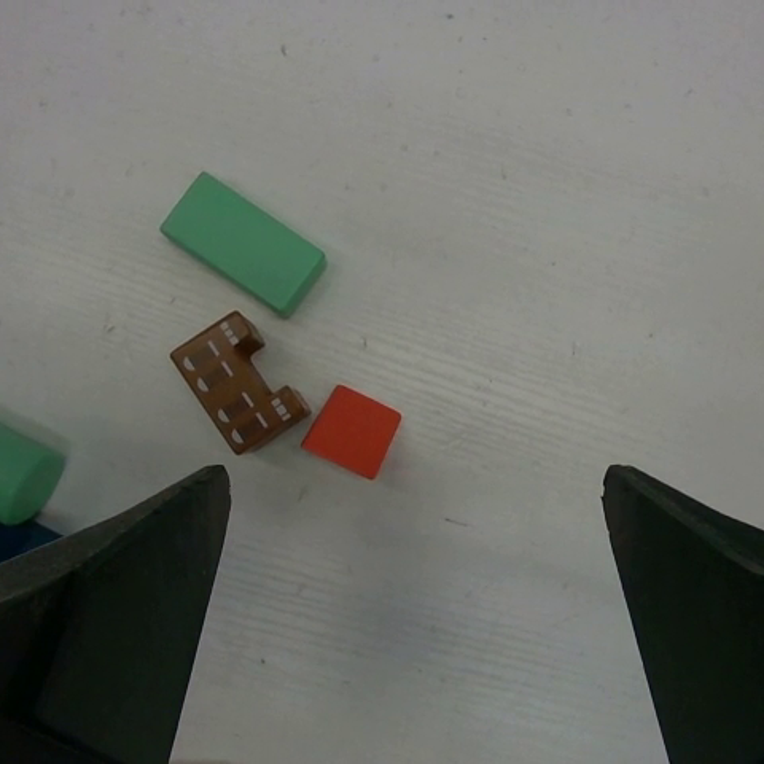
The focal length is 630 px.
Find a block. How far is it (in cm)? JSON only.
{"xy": [214, 223], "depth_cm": 23.2}
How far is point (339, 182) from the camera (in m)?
0.25
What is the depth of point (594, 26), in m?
0.26
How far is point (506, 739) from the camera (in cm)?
24.6
